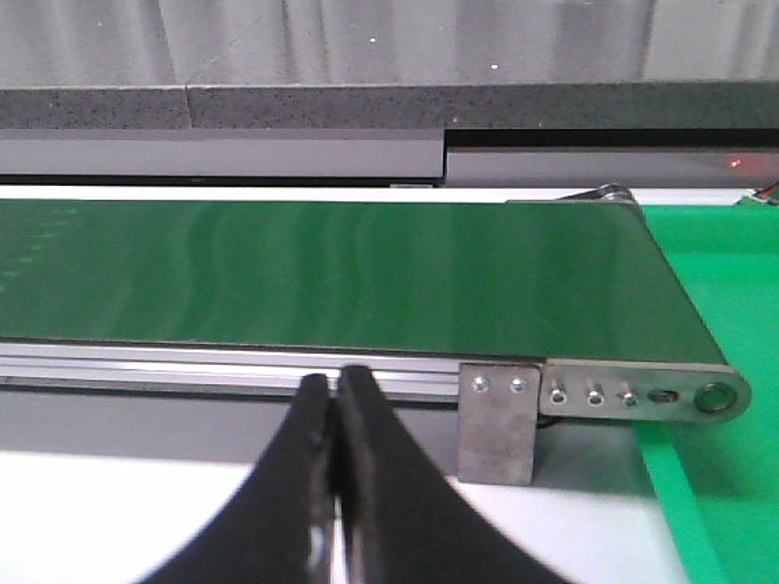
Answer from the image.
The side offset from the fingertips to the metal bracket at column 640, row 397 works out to 5 inches to the right.
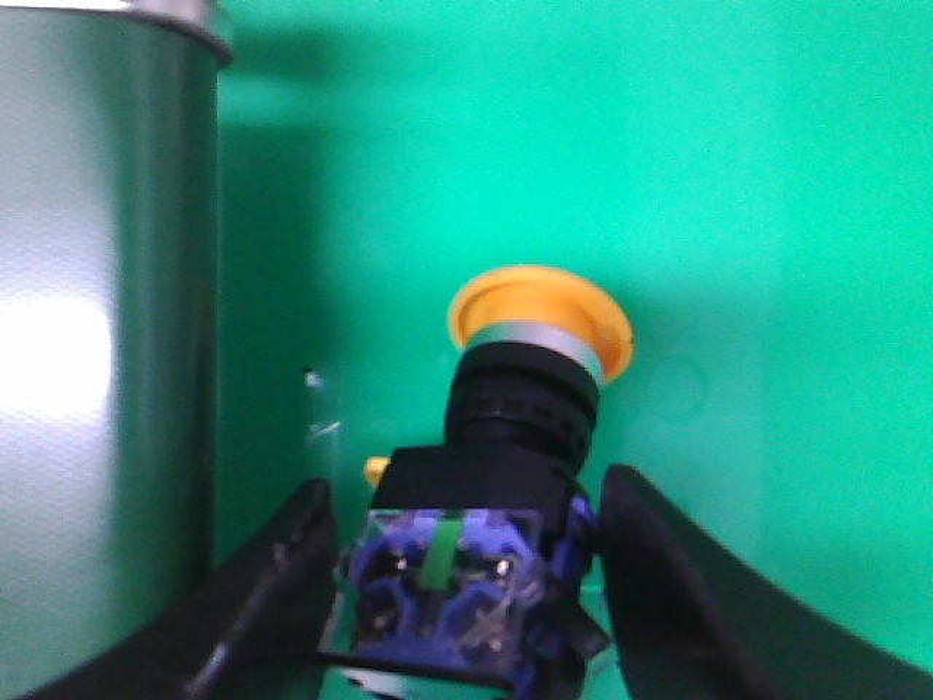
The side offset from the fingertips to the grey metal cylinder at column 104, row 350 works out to 2 inches to the left.
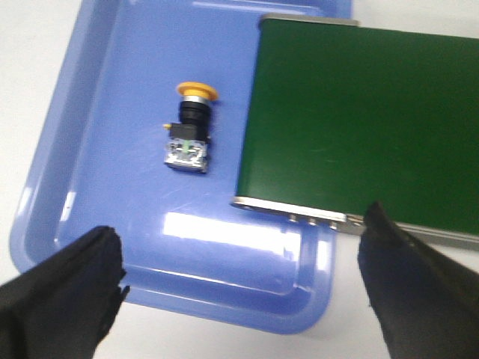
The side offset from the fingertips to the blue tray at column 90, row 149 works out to 5 inches to the left.
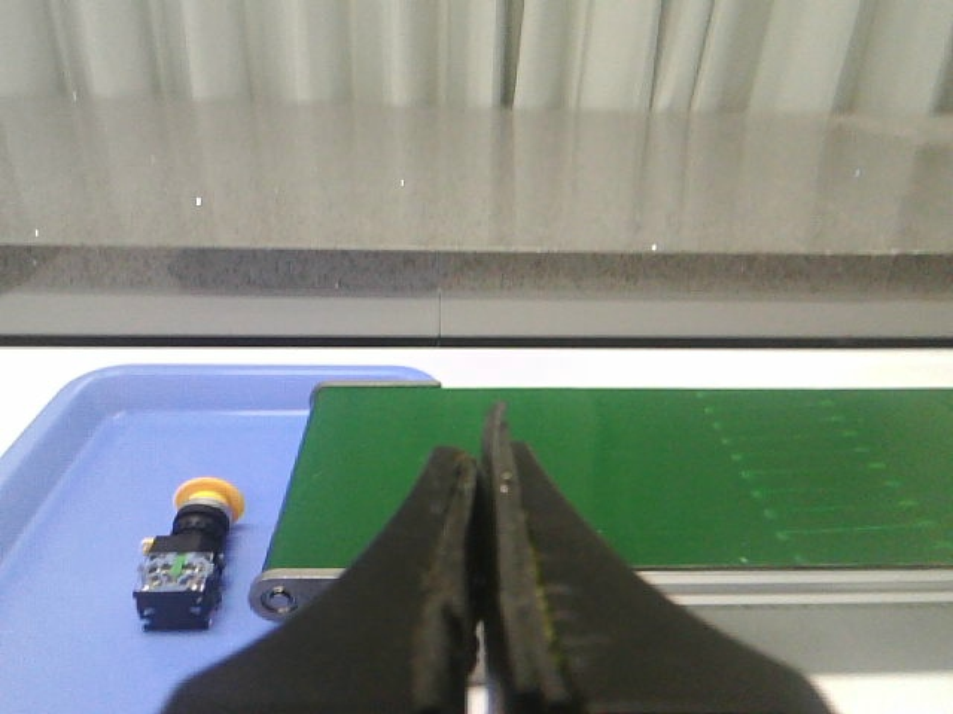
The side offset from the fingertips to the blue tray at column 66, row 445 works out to 10 inches to the left.
